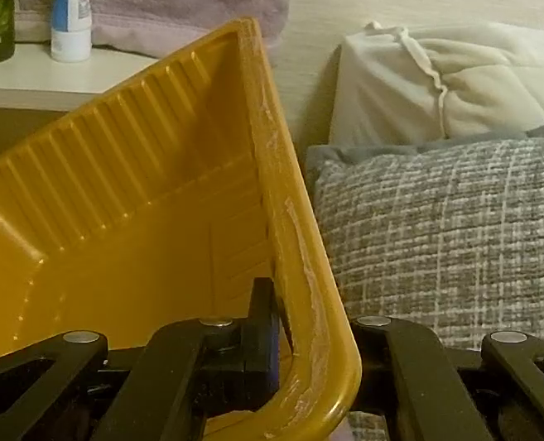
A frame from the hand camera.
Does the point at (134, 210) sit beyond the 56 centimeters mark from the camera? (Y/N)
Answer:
N
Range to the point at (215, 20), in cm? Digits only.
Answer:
39.7
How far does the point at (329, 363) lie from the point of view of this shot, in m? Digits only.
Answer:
0.096
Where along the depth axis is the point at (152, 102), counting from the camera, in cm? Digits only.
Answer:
31.6
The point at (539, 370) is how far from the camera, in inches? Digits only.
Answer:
3.0
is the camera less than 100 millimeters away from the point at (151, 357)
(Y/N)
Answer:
Y
